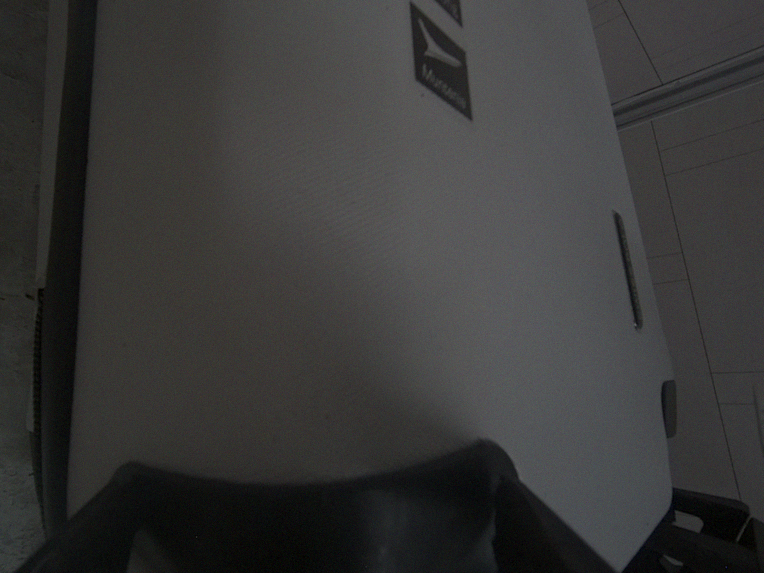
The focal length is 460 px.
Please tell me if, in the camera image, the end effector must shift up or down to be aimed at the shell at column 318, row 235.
Up
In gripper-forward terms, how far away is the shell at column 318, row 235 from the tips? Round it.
2 cm
